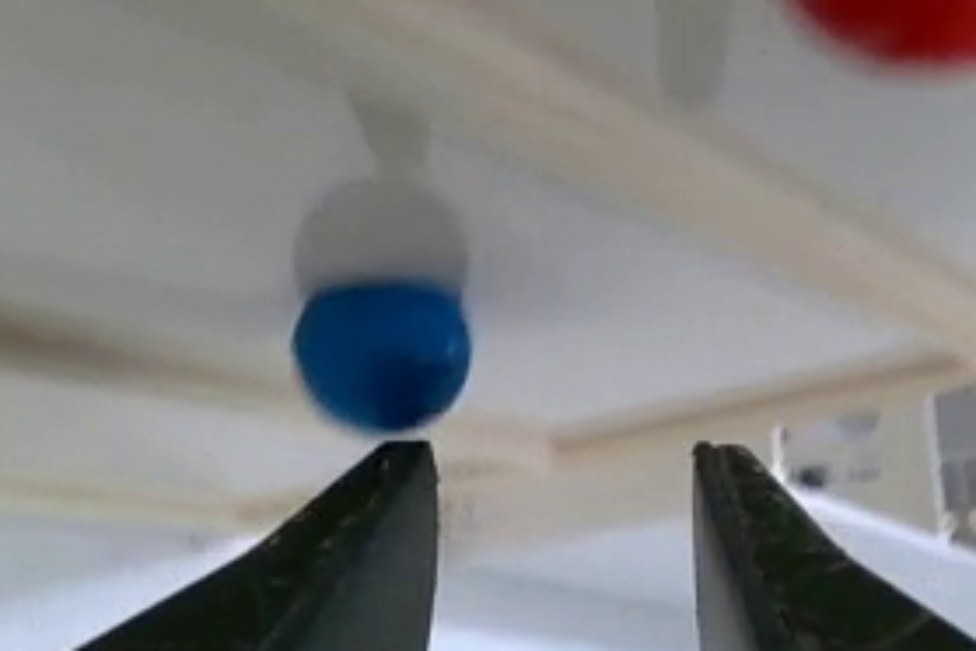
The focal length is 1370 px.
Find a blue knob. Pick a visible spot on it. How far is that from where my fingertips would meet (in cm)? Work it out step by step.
Where the fingertips would meet: at (554, 470), depth ≈ 14.9 cm
Blue knob: at (383, 351), depth ≈ 14.2 cm
Forward = object depth - fingertip depth = 14.2 - 14.9 = -0.7 cm
Right of the fingertips ≈ -1.7 cm
Down from the fingertips ≈ -1.3 cm
Total distance = sqrt(forward^2 + right^2 + down^2) = sqrt((-0.7)^2 + (-1.7)^2 + (-1.3)^2) = 2.3 cm
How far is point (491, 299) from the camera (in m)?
0.15
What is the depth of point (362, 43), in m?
0.09
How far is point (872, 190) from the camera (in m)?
0.13
